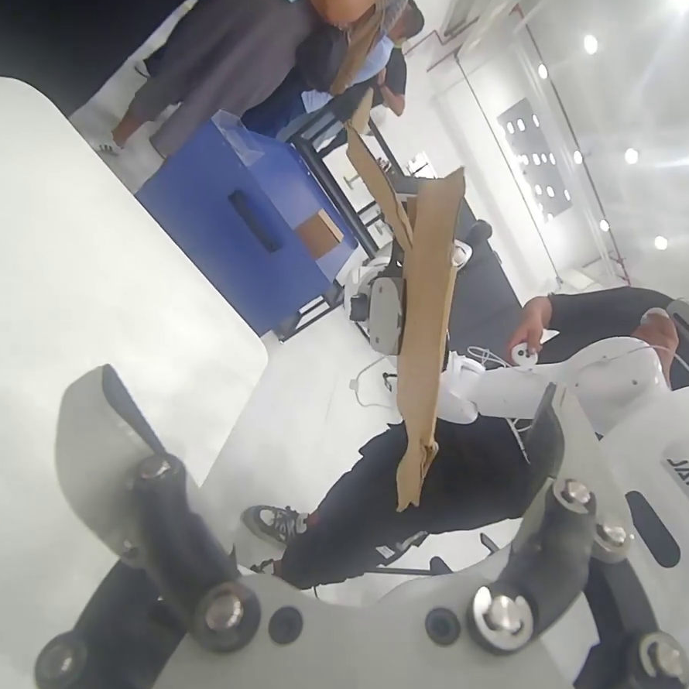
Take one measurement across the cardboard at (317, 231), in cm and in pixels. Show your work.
True span ≈ 8.5 cm
Opposite edges: (308, 219), (331, 250)
Apparent span = √((331 - 308)² + (250 - 219)²) = 39 px
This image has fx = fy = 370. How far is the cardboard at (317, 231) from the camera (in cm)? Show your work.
Depth = focal length · true span / apparent span = 370 · 8.5 / 39 = 80.6 cm
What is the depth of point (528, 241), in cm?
640.4
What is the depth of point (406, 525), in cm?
104.1
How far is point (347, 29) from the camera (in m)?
1.338
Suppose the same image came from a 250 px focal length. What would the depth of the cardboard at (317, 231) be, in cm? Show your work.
Depth = focal length · true span / apparent span = 250 · 8.5 / 39 = 54.5 cm
